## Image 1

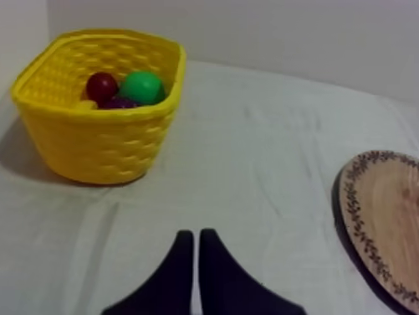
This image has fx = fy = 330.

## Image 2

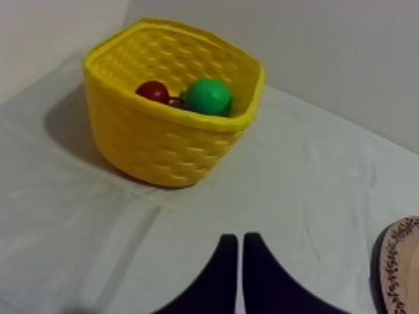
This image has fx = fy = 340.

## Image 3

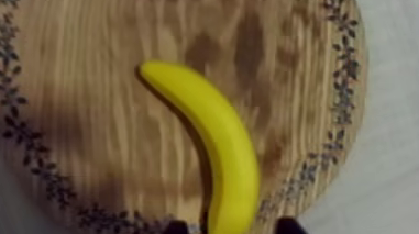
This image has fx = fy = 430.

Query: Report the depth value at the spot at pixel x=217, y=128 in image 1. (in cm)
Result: 47.9 centimeters
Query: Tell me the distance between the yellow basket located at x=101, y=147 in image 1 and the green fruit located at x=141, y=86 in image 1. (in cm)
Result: 14.1 centimeters
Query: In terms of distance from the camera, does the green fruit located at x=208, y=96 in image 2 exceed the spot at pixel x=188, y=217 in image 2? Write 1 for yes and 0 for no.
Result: 1
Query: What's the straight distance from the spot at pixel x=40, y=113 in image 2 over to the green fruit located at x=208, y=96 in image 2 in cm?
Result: 22.5 centimeters
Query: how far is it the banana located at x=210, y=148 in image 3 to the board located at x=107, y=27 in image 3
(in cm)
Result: 13.1 centimeters
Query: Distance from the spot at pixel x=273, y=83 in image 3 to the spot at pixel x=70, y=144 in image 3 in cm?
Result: 17.9 centimeters
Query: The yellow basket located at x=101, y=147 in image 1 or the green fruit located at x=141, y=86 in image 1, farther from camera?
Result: The green fruit
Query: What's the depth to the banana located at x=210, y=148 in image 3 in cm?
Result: 33.8 centimeters
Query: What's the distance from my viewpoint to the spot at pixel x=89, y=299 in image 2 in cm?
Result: 24.9 centimeters
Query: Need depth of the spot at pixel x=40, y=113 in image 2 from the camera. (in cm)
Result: 40.7 centimeters
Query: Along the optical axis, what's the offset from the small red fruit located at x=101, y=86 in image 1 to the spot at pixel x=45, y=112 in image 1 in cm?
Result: -17.3 centimeters
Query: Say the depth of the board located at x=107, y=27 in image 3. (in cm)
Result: 34.1 centimeters
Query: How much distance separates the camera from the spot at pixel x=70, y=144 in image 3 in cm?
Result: 32.8 centimeters
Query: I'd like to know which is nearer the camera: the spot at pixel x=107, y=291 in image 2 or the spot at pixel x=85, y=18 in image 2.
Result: The spot at pixel x=107, y=291 in image 2
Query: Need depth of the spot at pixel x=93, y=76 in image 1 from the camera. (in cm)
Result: 44.5 centimeters
